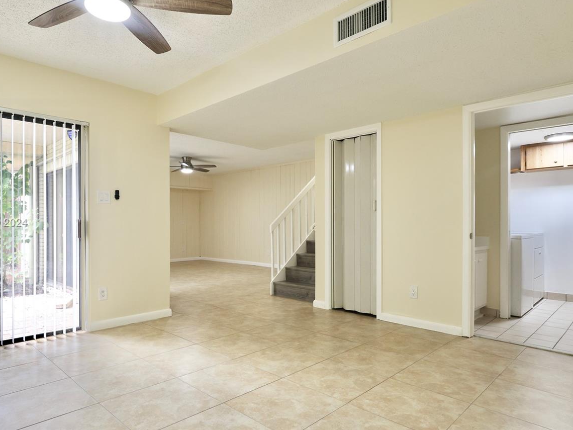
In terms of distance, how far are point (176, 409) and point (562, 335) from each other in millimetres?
3765

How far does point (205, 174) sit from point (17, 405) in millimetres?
9052

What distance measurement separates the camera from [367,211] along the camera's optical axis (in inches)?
181

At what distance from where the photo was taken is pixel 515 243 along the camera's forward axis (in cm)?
472

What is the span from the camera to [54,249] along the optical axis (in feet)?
11.3

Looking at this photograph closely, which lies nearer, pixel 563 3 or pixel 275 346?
pixel 563 3

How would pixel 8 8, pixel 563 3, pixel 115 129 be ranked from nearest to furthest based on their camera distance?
pixel 563 3 → pixel 8 8 → pixel 115 129

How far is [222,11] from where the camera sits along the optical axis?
2.12 meters

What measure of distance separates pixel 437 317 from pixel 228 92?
299 centimetres

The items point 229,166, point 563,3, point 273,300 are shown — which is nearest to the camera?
point 563,3

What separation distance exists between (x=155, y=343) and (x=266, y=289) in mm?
3022

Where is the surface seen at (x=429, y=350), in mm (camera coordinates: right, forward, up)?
(1213, 3261, -1159)

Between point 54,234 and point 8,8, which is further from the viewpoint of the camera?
point 54,234

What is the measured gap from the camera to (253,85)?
3.17m

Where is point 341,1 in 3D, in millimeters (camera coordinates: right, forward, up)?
(356, 2541, 1400)

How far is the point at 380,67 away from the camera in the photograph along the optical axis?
2.78 meters

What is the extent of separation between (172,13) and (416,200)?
2.88 m

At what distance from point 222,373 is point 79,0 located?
2514 mm

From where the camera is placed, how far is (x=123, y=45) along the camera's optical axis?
3054 millimetres

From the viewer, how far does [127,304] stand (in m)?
4.02

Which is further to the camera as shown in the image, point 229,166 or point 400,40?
point 229,166

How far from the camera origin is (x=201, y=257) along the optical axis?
11318mm

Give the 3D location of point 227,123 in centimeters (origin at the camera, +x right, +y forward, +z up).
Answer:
(-68, 428, 103)
